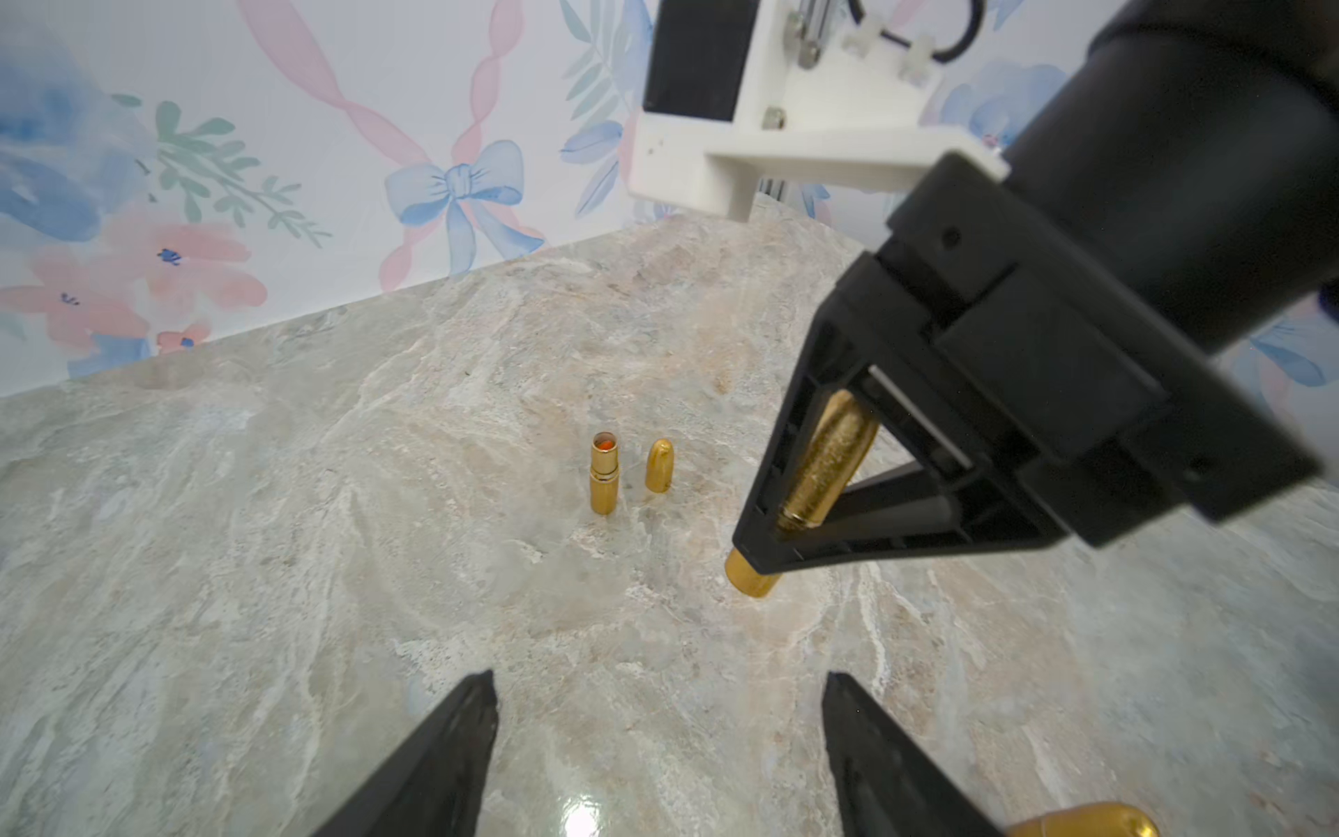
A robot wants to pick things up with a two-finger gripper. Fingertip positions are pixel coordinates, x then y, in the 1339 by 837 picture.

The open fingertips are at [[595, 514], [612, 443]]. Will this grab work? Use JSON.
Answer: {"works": true}

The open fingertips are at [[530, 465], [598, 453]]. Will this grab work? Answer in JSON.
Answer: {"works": false, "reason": "slips"}

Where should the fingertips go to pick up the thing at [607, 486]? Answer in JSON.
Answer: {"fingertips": [[575, 476], [633, 477]]}

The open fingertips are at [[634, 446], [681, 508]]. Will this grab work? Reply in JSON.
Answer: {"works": true}

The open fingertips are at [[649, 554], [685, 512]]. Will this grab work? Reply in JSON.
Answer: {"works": false, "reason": "misses"}

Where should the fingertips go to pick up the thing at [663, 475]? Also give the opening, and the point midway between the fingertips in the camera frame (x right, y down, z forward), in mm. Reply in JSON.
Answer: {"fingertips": [[640, 454], [682, 494]], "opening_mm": 45, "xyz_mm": [0, 34, 341]}

